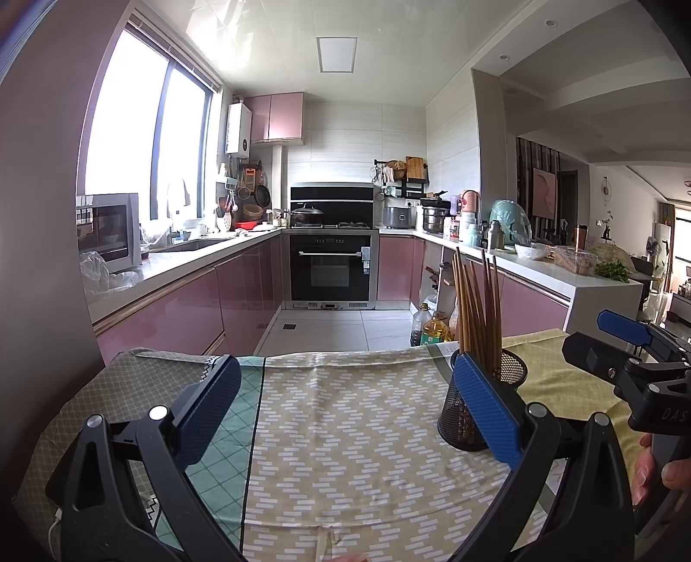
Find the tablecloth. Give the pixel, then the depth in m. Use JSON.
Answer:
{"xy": [345, 432], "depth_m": 0.273}

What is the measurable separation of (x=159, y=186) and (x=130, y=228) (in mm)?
1111

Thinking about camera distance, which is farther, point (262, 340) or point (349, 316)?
point (349, 316)

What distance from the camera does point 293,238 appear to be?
2.386 metres

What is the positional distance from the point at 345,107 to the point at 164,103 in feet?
6.531

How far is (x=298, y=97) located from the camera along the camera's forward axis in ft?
7.493

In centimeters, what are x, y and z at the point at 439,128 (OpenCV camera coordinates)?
(93.3, -154.4, 227.9)

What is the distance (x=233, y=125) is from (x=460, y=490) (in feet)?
9.087

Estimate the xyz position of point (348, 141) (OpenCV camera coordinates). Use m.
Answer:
(0.015, -1.541, 2.677)

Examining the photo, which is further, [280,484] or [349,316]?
[349,316]

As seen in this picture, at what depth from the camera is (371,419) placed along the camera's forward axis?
0.971 feet

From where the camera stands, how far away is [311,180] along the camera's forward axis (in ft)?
9.095

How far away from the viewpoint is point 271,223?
2629 millimetres

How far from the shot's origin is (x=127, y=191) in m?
1.068

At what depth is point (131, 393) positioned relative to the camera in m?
0.262

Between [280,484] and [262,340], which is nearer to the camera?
[280,484]

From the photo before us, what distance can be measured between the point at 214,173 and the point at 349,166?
1.440 m

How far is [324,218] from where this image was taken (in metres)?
2.666
